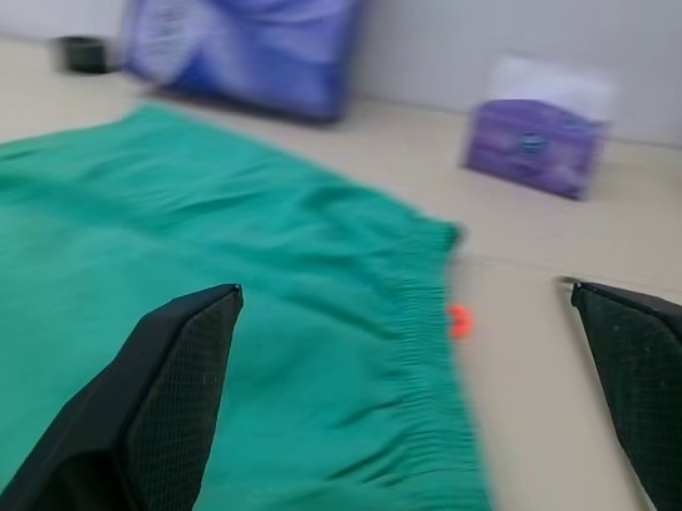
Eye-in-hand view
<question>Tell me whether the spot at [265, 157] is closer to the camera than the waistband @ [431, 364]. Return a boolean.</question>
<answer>False</answer>
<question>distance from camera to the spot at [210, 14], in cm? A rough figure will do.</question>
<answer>Approximately 52 centimetres</answer>
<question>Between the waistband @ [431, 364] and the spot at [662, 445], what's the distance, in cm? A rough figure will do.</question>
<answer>Approximately 15 centimetres</answer>
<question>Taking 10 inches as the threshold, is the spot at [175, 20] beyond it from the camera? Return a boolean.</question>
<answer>True</answer>
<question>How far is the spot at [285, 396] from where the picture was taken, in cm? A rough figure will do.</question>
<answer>Approximately 20 centimetres</answer>
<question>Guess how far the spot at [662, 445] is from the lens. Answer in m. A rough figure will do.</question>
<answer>Approximately 0.07 metres</answer>
